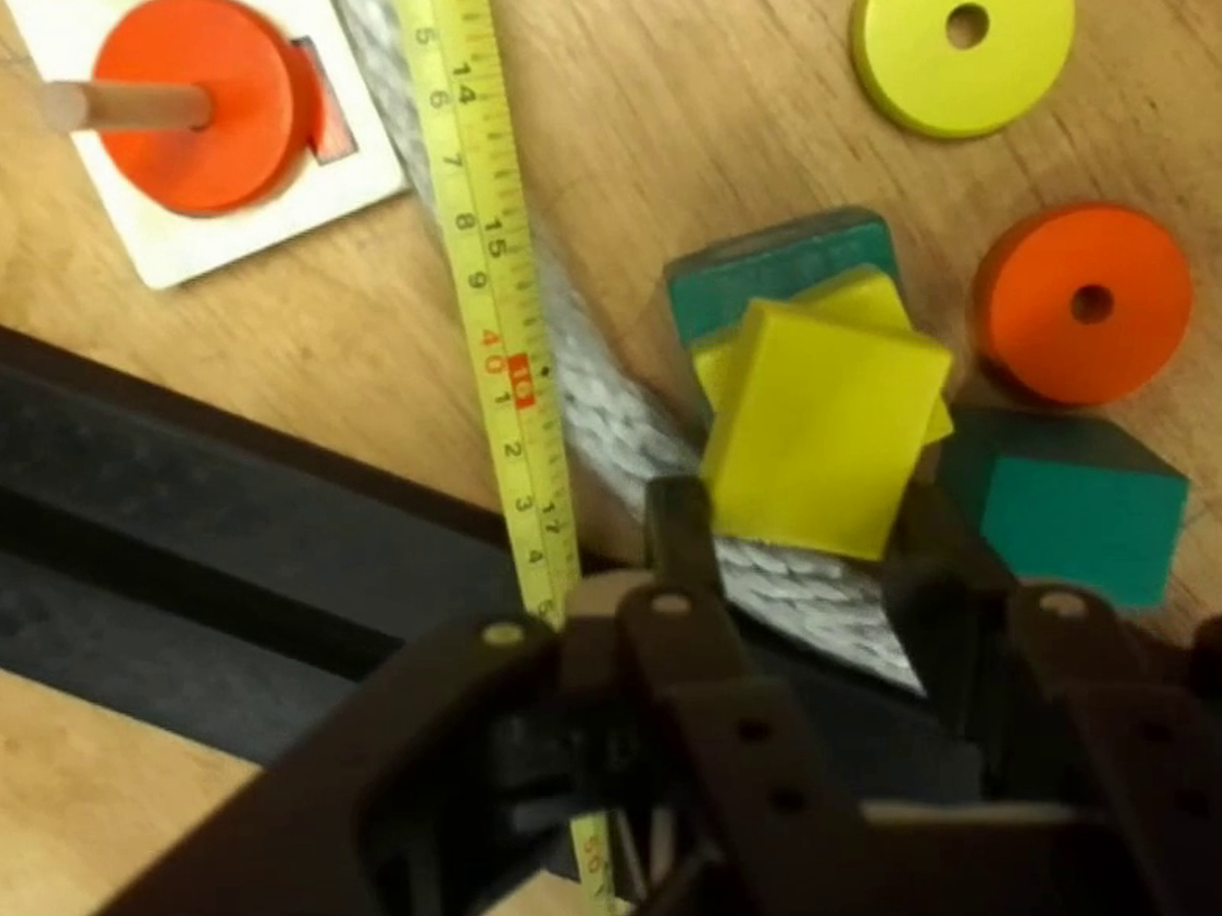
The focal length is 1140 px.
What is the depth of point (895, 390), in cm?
16.3
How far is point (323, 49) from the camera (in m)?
0.201
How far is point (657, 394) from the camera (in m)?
0.224
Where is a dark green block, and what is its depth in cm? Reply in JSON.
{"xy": [779, 275], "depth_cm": 18.9}
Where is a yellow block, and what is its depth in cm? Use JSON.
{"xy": [831, 433], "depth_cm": 16.4}
